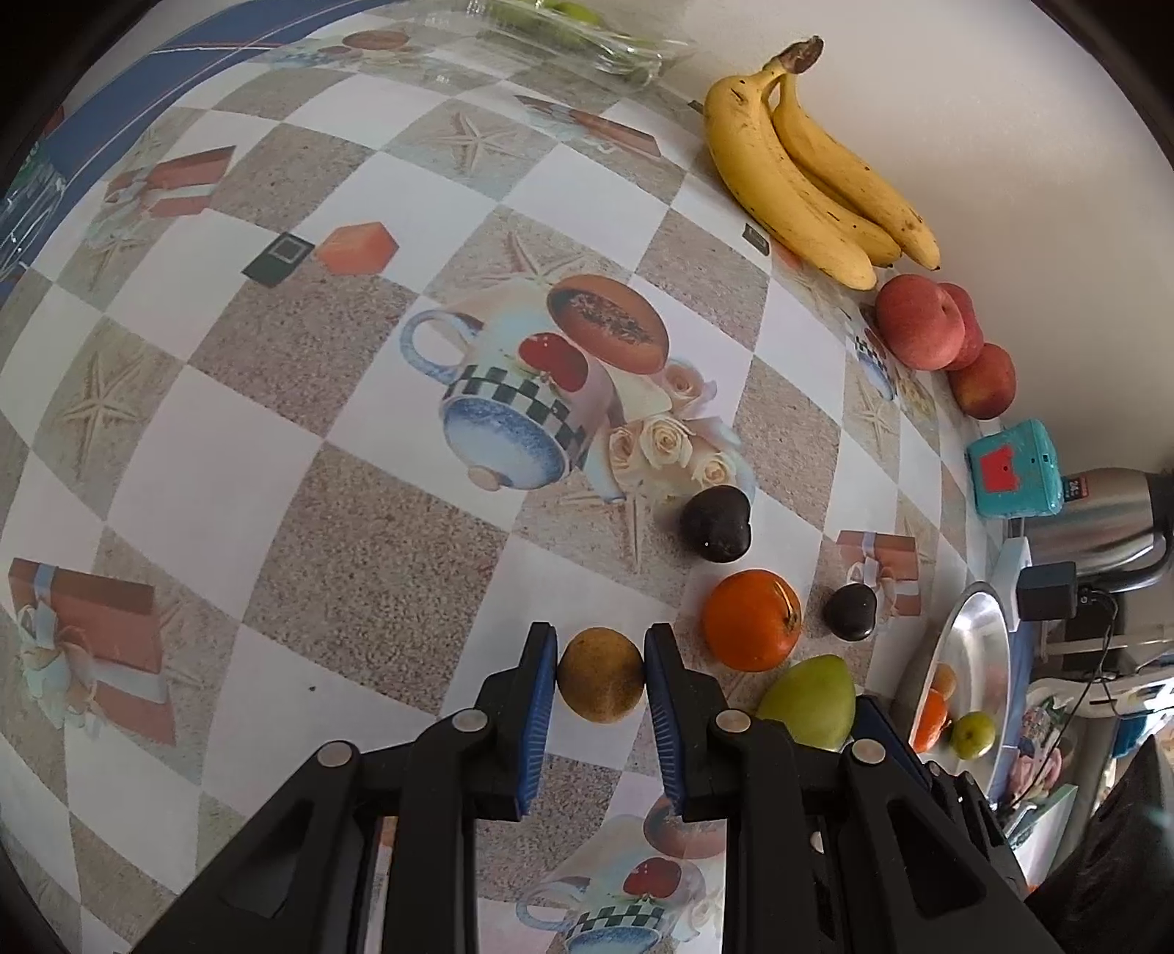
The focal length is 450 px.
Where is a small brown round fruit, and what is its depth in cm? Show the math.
Position in the image: (601, 667)
Edge pixels: (572, 710), (630, 641)
Span in pixels = sqrt((630 - 572)**2 + (710 - 641)**2) = 90 px
True span ~ 2.5 cm
Distance from the camera = focal length * true span / span in pixels = 450 * 2.5 / 90 = 12.5 cm
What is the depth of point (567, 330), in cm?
15.8
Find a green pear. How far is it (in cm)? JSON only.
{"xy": [813, 697], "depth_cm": 14.7}
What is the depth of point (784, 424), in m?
0.194
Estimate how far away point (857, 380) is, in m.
0.229
